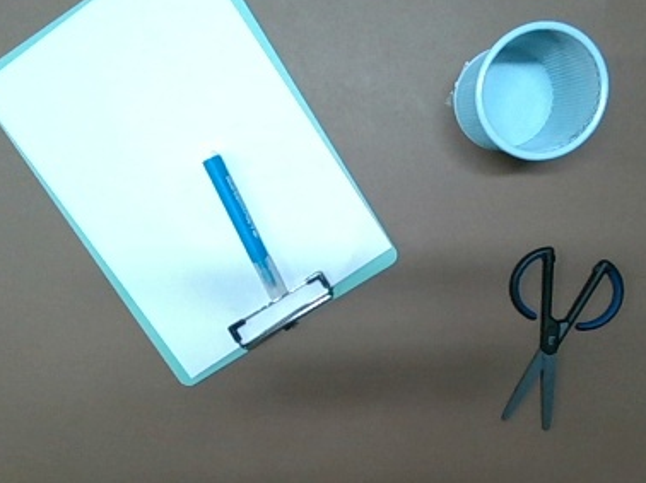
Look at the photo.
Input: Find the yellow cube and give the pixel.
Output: not in this picture
